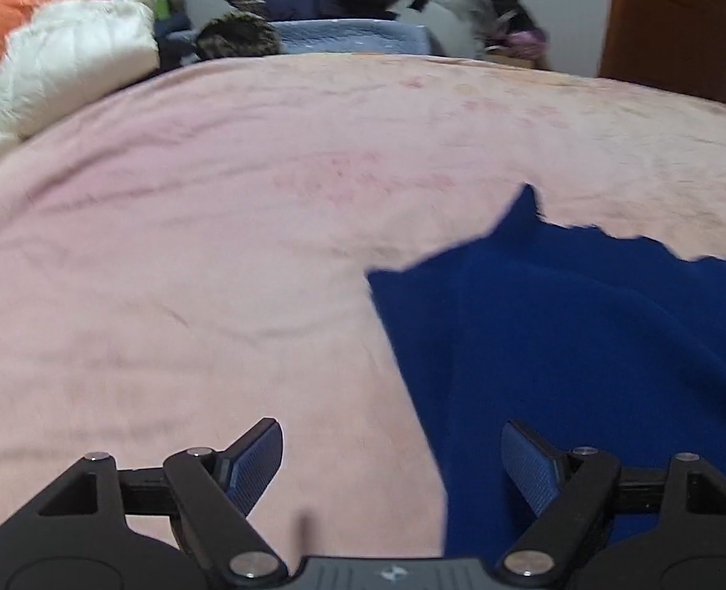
| the surface at column 609, row 61 distance from the surface at column 28, row 314 (mm) | 2536 |
| the surface at column 509, row 149 or the dark blue knitted garment seen at column 636, row 349 nearer camera | dark blue knitted garment seen at column 636, row 349 |
| closer to viewer the surface at column 29, row 452 vs the surface at column 36, row 212 | surface at column 29, row 452 |
